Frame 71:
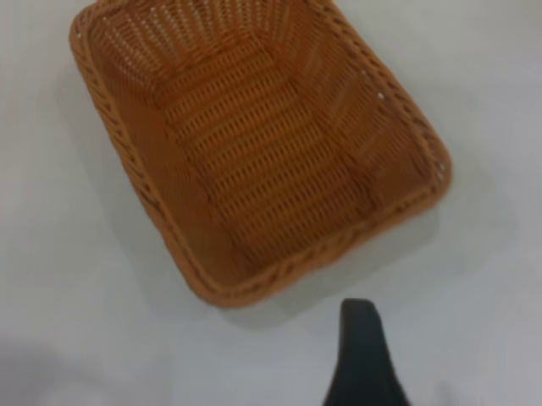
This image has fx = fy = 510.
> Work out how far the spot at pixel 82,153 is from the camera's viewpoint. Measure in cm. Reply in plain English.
Looks like 47.7 cm.
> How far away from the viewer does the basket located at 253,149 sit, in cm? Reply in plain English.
Looks like 44.8 cm.
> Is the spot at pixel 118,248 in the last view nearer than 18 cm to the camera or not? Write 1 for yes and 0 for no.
0
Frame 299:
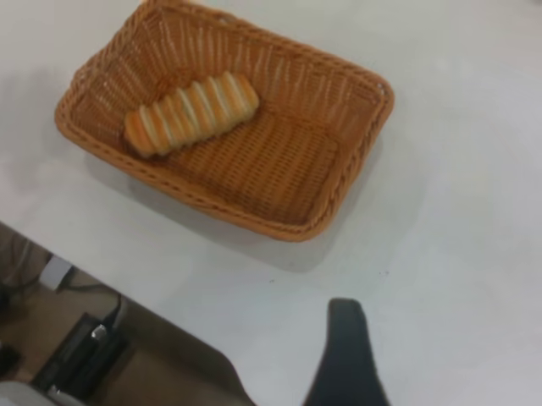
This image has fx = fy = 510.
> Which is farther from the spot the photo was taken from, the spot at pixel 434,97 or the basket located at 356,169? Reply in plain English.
The spot at pixel 434,97 lies farther out.
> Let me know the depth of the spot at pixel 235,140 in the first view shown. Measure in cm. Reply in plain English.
Estimated at 45.5 cm.
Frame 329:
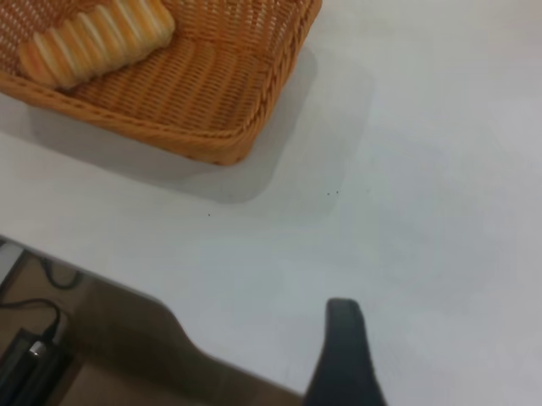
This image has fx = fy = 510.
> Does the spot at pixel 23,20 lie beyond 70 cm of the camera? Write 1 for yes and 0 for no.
0
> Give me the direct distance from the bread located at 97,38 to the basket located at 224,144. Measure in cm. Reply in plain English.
That's roughly 19.4 cm.
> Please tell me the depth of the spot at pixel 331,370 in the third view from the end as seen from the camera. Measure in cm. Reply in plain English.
Around 39.4 cm.
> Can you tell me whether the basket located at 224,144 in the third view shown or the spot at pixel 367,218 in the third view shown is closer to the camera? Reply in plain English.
I'd say the basket located at 224,144 in the third view shown.
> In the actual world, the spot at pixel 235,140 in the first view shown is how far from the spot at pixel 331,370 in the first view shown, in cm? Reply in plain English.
That's roughly 20.8 cm.
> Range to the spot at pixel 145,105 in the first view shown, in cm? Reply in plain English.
Maybe 45.4 cm.
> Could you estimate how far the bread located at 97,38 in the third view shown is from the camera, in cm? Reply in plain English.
Roughly 47.7 cm from the viewpoint.
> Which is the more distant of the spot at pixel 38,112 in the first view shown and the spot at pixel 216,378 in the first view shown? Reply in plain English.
I'd go with the spot at pixel 38,112 in the first view shown.
